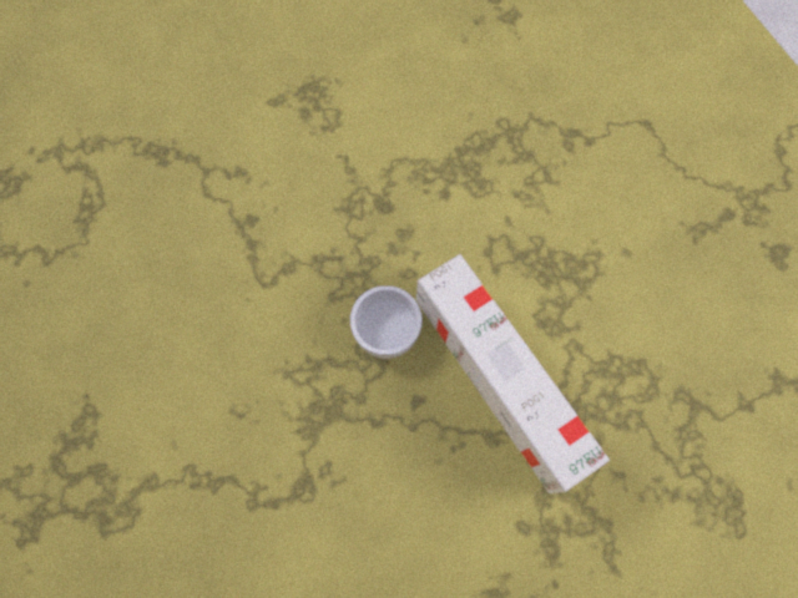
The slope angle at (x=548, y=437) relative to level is 0 degrees.
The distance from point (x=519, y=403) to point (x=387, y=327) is 0.106 m.
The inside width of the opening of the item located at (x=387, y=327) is 0.041 m.
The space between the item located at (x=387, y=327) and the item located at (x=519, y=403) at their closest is 0.005 m.
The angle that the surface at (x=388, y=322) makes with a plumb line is 90 degrees.
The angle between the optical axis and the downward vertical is 17 degrees.
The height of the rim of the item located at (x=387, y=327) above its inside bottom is 0.018 m.
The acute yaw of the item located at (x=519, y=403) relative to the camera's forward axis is 34 degrees.
